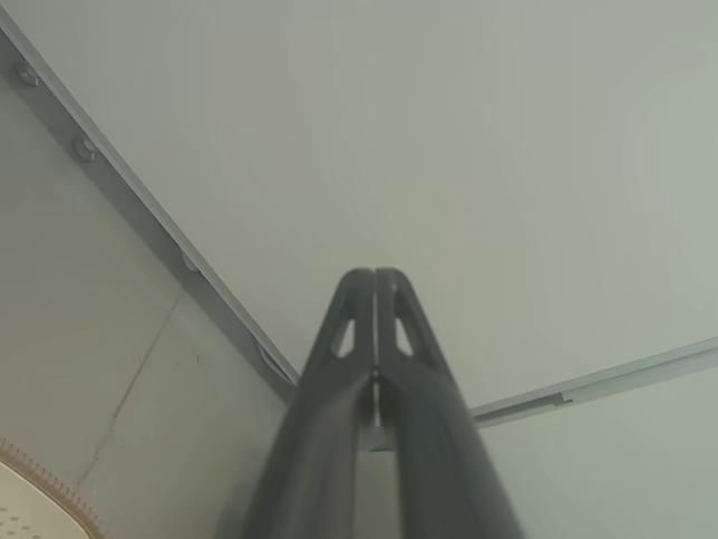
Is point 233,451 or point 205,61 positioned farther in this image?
point 233,451

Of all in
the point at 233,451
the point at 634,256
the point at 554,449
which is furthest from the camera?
the point at 554,449

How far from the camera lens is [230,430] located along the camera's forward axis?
34.36 inches

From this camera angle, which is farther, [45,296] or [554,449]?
[554,449]

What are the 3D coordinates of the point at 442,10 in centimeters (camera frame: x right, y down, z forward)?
(9.0, -28.2, 56.6)

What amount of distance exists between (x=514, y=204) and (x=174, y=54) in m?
0.47

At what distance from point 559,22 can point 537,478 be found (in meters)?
0.87

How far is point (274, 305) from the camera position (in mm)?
892

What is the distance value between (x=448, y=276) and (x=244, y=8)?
0.46m

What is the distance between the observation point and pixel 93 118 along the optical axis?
27.25 inches

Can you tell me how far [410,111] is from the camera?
65.0 cm

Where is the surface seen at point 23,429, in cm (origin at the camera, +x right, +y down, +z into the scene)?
(-33.6, 15.9, 57.5)

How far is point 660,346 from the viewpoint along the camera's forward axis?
87.0 centimetres

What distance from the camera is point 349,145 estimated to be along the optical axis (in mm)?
690

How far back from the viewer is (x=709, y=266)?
756 millimetres

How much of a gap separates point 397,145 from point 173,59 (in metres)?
0.29

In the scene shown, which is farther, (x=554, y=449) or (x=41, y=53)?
(x=554, y=449)

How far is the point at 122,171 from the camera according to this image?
0.74 meters

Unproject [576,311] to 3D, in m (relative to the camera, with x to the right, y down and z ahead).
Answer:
(0.336, 0.066, 0.843)

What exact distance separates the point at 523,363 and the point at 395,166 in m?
0.43

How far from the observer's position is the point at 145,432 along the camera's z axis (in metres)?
0.72

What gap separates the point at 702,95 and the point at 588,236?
0.762ft

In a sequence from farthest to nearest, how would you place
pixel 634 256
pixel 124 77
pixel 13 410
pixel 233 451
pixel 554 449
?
pixel 554 449 > pixel 233 451 > pixel 634 256 > pixel 124 77 > pixel 13 410
